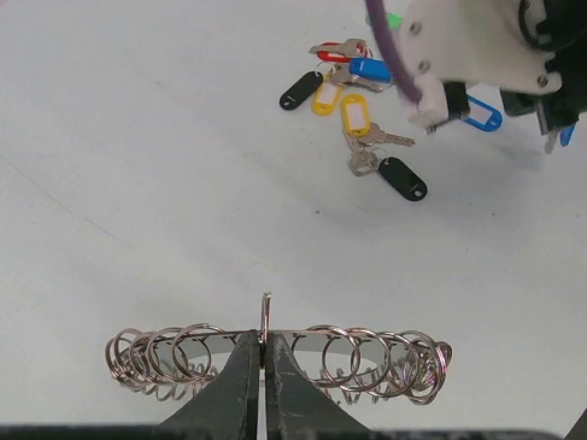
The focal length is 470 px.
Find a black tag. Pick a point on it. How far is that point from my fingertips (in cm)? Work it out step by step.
Where the fingertips would meet: at (262, 344), depth ≈ 14.9 cm
Black tag: at (307, 84), depth ≈ 44.1 cm
Ahead = object depth - fingertip depth = 44.1 - 14.9 = 29.2 cm
Right of the fingertips ≈ 3.9 cm
Down from the fingertips ≈ -20.8 cm
Straight-line distance = √(ahead² + right² + down²) = √(29.2² + 3.9² + (-20.8)²) = 36.1 cm
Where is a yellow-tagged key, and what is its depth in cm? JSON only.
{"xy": [356, 118], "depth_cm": 42.4}
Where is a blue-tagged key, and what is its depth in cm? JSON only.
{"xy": [367, 68], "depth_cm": 43.8}
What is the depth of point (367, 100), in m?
0.436
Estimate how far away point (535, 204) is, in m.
0.384
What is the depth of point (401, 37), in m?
0.232
